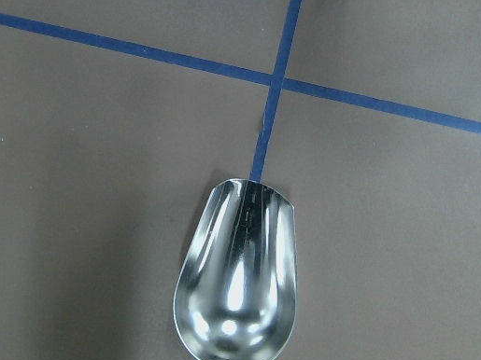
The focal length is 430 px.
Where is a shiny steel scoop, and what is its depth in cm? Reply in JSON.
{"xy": [235, 293], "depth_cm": 35.0}
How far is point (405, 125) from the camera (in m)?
0.380
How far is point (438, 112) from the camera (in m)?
0.381
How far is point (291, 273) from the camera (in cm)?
35.8
